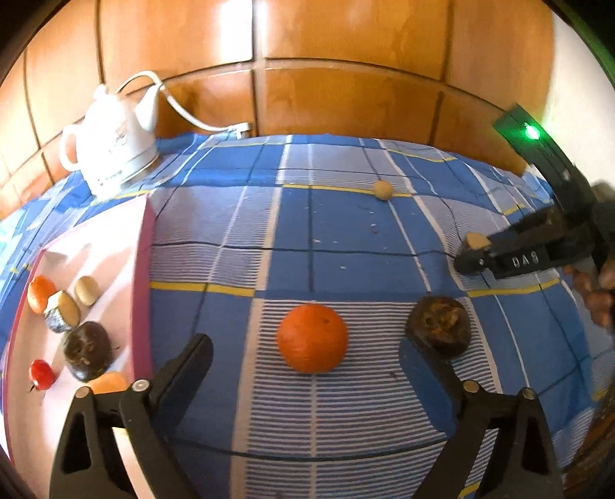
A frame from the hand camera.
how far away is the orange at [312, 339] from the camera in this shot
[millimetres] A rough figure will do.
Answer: 112
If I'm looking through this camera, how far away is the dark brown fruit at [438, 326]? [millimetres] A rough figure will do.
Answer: 125
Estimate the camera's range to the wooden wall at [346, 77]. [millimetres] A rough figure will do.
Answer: 342
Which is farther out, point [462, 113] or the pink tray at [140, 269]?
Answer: point [462, 113]
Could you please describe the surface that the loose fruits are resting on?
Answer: They are resting on a blue checked cloth with white and yellow stripes.
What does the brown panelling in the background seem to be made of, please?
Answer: Varnished wood
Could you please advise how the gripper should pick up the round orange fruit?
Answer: Close the jaws gently around its sides so that it isn't squashed or bruised.
